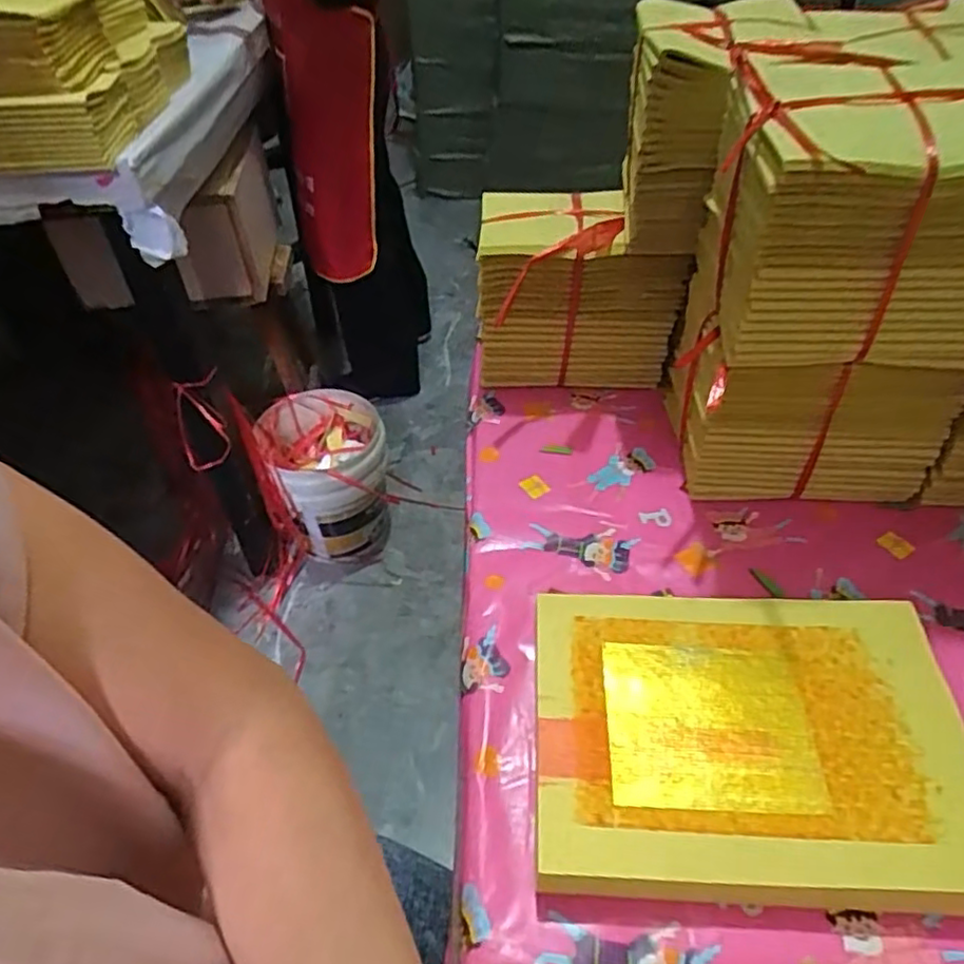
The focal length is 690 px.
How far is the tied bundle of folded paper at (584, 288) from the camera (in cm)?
60.0
